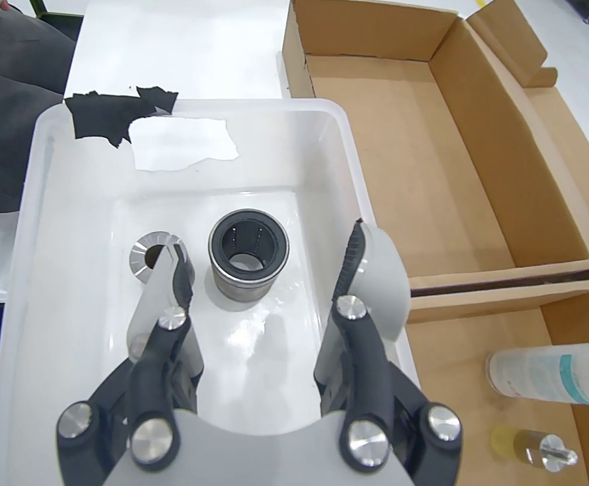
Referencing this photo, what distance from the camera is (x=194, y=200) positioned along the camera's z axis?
263 mm

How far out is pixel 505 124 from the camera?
0.989ft

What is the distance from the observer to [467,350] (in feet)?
0.84

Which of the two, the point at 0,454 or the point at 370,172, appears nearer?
the point at 0,454

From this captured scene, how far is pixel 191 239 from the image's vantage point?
0.819 ft

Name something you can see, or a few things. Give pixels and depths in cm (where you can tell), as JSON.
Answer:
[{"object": "white plastic bottle", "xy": [561, 371], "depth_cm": 19.0}, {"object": "small yellow-tipped metal fitting", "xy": [535, 450], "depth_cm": 19.4}, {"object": "dark steel cylindrical bearing sleeve", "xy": [249, 254], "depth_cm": 23.8}, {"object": "small silver cone-shaped metal ring", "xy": [153, 251]}, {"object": "clear plastic tub", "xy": [185, 110]}]

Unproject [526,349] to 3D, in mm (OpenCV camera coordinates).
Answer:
(185, 85, 228)

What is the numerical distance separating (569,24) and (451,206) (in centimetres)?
323.7

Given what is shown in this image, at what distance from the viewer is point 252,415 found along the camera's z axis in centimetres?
21.1

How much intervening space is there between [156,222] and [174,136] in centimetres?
8.5

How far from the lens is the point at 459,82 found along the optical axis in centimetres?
35.2

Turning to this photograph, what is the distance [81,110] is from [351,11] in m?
0.31

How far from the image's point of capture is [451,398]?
23.9 centimetres

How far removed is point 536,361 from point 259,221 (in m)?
0.23

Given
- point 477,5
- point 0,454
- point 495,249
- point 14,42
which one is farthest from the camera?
point 477,5

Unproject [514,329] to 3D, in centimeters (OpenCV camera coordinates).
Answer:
(20.6, 8.2, 27.2)

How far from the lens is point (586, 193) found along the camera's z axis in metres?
0.39

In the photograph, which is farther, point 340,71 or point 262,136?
point 340,71
